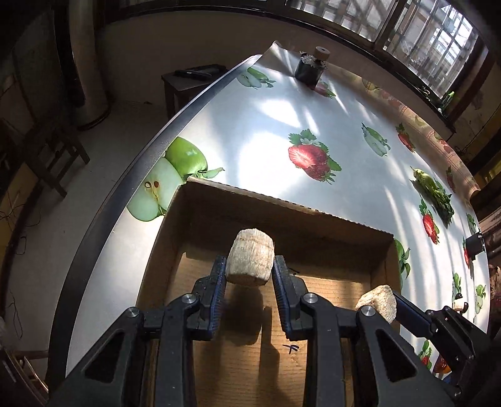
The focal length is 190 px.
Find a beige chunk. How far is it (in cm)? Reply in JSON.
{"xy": [249, 262], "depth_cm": 9.9}
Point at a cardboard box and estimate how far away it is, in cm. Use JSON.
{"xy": [341, 259], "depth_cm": 16.5}
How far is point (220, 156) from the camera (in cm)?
19.6
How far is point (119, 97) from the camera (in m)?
1.192
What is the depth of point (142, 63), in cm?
90.4
